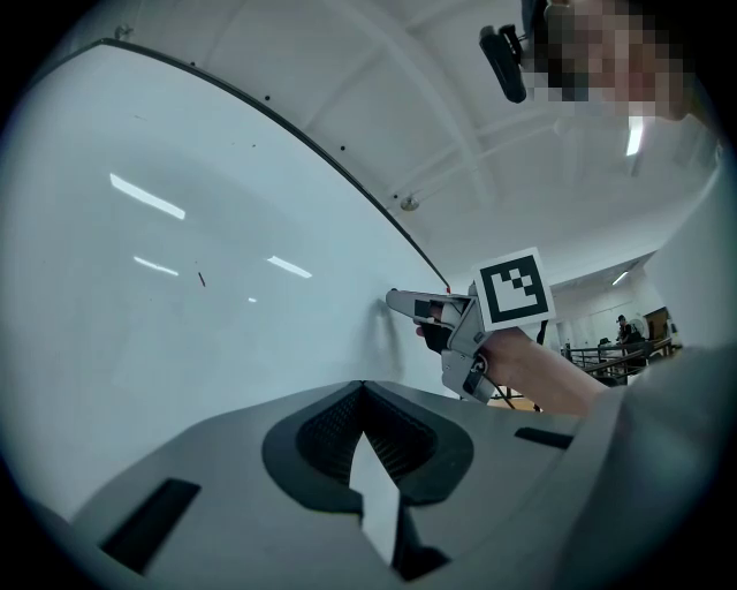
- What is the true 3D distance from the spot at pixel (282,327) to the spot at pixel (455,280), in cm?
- 339.8 cm.
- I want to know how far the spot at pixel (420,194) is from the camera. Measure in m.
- 1.872 m.
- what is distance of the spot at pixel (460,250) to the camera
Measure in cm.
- 300.7 cm.
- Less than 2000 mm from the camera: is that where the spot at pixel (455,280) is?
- No.
